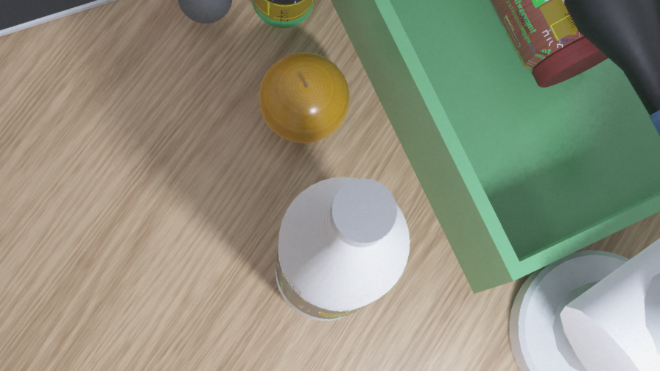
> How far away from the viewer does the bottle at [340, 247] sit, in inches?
18.6
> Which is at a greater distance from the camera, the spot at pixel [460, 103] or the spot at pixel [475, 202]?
spot at pixel [460, 103]
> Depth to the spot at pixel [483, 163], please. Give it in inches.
29.7
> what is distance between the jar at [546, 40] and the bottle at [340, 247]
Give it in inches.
12.2
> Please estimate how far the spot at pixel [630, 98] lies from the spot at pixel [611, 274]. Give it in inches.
9.6
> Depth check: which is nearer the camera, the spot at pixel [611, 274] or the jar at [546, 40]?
spot at pixel [611, 274]
